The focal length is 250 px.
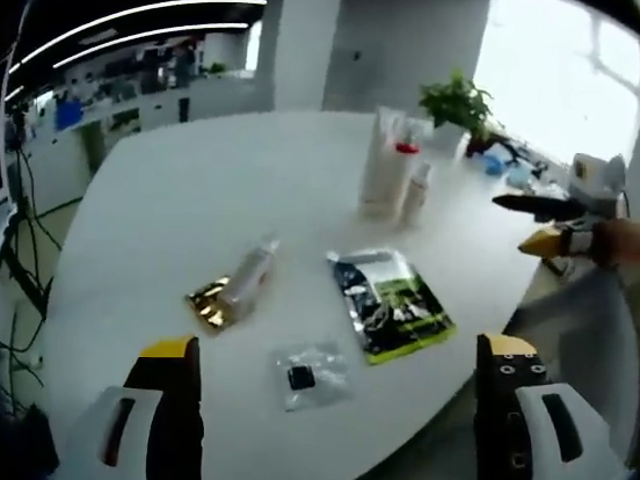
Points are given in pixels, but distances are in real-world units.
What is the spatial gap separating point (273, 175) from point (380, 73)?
279.1 centimetres

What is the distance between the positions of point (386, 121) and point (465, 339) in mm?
312

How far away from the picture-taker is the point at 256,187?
0.459m

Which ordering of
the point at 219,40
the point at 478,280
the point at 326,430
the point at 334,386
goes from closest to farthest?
the point at 326,430 < the point at 334,386 < the point at 478,280 < the point at 219,40

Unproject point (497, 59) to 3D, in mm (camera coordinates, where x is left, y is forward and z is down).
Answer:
(-1632, 1351, -1675)

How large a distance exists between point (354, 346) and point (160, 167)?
583 millimetres

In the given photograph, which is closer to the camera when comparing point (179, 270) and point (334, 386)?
point (334, 386)

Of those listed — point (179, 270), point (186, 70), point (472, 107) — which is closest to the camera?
point (179, 270)

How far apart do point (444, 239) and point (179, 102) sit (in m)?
2.263

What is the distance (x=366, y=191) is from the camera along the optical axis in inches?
15.35

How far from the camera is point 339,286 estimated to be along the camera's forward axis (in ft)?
0.961

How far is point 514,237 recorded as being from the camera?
437 mm

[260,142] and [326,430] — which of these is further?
[260,142]

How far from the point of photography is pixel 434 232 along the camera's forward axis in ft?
1.338

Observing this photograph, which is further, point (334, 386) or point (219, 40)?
point (219, 40)

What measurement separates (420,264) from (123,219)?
19.90 inches

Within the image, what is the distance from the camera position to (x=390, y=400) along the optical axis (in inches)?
7.40

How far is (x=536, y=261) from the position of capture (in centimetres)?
37.3

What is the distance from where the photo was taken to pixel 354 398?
0.622ft

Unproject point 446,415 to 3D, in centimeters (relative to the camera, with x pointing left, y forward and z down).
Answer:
(-12.0, 17.0, 17.3)

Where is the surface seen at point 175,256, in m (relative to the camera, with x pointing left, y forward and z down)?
(0.198, 0.295, 0.024)

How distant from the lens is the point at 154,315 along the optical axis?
0.223 meters

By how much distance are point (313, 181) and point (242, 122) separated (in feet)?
1.908
